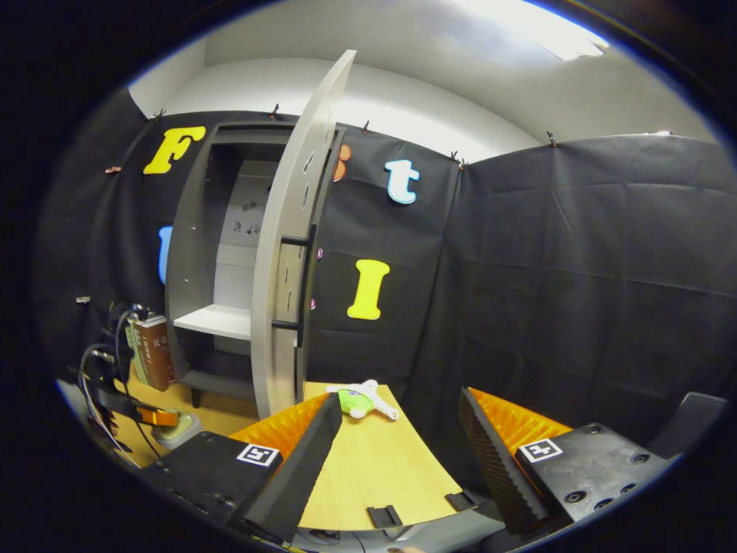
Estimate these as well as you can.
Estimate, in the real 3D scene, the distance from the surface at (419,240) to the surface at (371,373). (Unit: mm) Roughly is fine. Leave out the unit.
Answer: 720
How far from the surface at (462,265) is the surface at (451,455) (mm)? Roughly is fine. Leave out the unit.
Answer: 996
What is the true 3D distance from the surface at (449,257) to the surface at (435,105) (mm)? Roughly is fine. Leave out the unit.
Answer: 1087
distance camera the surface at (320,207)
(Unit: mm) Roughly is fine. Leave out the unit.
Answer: 512
